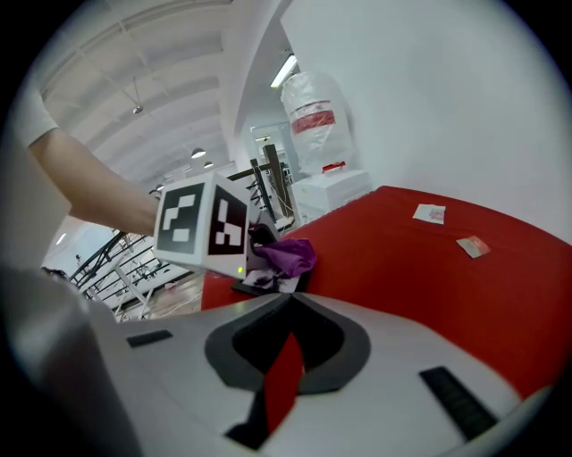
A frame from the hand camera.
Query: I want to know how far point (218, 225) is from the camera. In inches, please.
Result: 3.7 in or so.
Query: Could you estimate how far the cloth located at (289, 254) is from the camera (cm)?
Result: The depth is 21.1 cm.
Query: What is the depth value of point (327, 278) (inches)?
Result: I'd say 9.2 in.
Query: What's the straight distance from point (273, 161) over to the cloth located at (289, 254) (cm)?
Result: I'd say 192.3 cm.
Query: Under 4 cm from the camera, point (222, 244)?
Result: No
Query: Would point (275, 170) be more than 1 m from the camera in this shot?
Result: Yes
